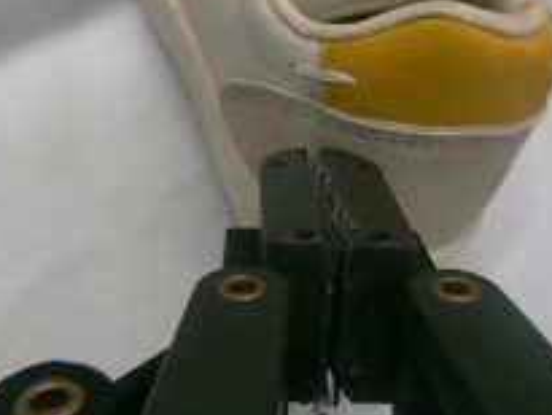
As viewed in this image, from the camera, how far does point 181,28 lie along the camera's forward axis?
0.150 meters

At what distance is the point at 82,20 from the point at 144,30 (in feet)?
0.057

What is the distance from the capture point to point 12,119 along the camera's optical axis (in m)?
0.144

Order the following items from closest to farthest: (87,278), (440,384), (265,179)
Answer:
(440,384) → (265,179) → (87,278)

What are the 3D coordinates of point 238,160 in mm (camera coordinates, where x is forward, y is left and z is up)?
(134, 9, 11)

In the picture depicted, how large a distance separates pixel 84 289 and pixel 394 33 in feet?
0.271

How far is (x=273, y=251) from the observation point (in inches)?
3.18

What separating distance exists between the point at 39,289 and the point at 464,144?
9.2cm

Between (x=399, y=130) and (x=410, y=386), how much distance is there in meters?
0.044

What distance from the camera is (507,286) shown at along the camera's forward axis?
15.5 cm

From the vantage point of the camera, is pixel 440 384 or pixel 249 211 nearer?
pixel 440 384

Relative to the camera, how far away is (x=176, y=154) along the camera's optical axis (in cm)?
15.0

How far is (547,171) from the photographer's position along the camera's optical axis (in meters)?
0.182

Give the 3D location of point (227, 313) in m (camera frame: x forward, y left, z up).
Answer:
(0.069, 0.006, -0.013)

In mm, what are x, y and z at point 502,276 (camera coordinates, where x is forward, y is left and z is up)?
(156, -61, -18)

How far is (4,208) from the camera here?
13.2 cm

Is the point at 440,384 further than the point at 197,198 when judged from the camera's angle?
No

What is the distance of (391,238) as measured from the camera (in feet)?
0.269

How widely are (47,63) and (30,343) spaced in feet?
0.250

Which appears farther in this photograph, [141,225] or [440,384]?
[141,225]

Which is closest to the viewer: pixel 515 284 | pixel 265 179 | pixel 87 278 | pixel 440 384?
pixel 440 384

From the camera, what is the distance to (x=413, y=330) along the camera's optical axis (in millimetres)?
71
